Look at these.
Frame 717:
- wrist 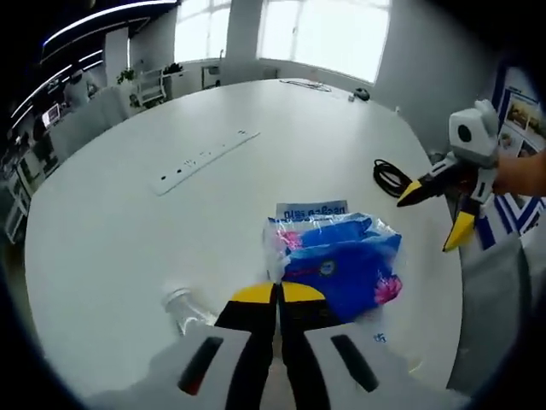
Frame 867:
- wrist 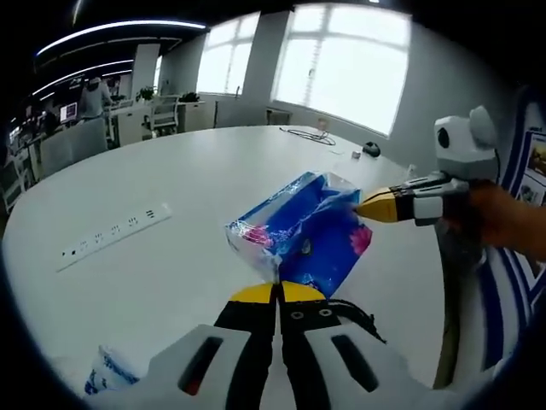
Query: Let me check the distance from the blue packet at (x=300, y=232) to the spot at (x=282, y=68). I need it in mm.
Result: 2768 millimeters
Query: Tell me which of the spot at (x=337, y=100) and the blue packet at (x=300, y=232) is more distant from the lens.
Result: The spot at (x=337, y=100)
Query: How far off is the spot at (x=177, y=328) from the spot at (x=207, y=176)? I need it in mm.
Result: 387 millimeters
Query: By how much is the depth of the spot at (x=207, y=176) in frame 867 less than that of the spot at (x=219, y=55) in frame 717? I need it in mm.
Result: 1787 millimeters
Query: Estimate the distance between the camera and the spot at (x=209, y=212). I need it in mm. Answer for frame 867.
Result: 339 millimeters
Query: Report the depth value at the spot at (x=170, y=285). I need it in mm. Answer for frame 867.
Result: 194 millimeters
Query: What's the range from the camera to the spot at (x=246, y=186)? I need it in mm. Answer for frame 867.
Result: 450 millimeters
